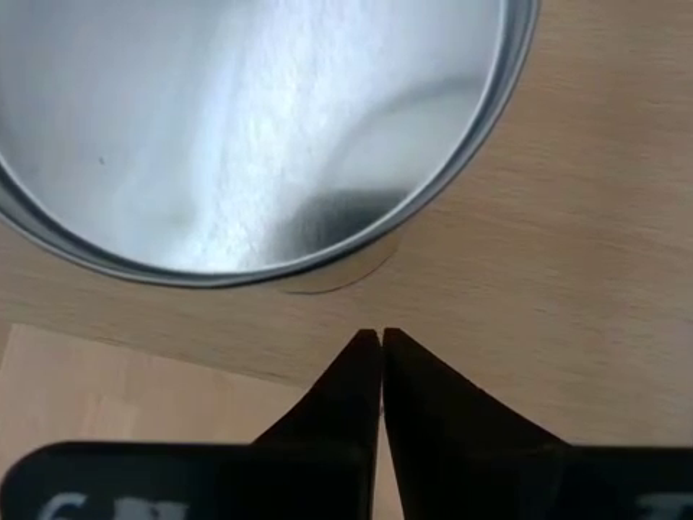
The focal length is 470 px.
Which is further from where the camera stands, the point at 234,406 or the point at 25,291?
the point at 234,406

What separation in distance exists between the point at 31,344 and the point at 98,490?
312 mm

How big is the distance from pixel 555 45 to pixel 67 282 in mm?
173

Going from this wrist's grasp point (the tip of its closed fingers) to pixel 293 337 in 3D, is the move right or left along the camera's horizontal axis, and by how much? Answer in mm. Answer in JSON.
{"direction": "left", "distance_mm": 23}

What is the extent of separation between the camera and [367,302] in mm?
144

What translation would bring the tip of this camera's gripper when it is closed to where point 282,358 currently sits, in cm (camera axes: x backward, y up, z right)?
(-3.3, -1.0, -2.7)

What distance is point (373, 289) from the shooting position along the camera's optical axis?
0.144 metres

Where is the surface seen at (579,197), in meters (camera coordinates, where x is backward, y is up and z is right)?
(-0.146, 0.019, 0.072)

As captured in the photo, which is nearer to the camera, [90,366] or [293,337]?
[293,337]

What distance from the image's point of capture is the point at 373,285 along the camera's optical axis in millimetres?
144

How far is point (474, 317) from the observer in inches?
5.64

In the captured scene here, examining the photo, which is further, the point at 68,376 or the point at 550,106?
the point at 68,376

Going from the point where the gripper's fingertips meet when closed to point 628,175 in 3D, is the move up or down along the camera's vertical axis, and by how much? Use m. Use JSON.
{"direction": "up", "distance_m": 0.046}

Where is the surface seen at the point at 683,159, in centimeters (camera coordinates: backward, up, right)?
(-14.6, 3.1, 10.4)

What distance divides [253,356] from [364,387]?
76 millimetres

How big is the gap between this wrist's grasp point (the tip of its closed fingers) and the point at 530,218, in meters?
0.070

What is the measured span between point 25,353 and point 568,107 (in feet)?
1.063

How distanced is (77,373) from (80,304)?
0.174m

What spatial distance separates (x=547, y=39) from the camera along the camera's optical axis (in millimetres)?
151

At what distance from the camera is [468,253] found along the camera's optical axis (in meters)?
0.145

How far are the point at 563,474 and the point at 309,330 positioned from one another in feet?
0.365

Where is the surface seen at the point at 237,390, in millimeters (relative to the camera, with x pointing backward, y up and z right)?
(-284, -80, -67)

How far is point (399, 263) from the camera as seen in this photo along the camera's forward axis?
0.145m

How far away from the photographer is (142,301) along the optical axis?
14.4cm

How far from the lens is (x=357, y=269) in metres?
0.144
